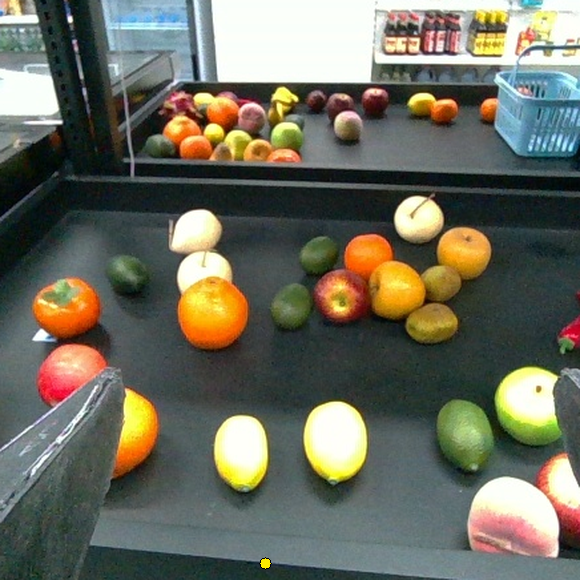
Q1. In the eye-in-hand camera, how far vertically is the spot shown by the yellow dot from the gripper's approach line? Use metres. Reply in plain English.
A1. 0.358m down.

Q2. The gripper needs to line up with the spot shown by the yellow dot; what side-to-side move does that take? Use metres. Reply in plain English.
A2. 0.030m left, approximately.

